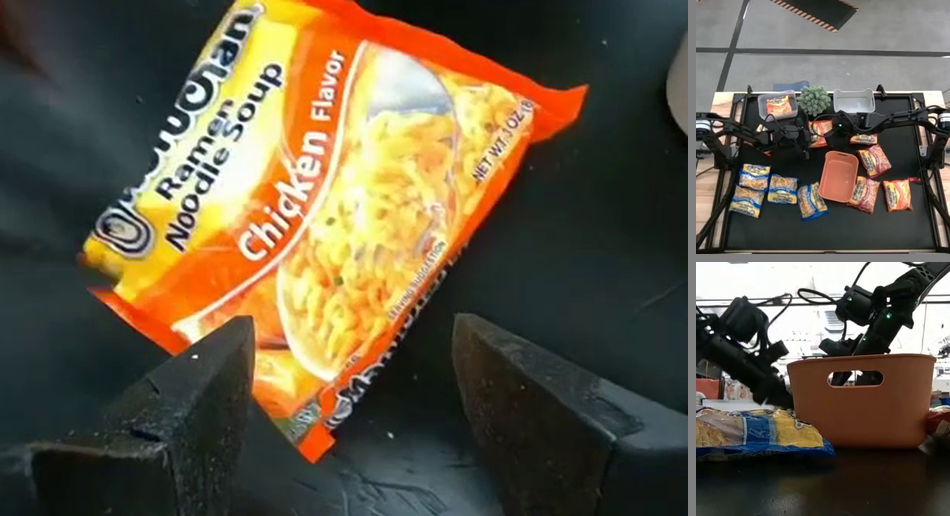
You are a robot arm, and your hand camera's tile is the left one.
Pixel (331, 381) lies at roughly 0.14 m from the camera.
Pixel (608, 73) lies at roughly 0.16 m from the camera.
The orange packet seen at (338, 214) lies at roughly 0.14 m from the camera.
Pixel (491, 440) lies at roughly 0.09 m from the camera.
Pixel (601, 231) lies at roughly 0.15 m from the camera.
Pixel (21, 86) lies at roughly 0.23 m from the camera.
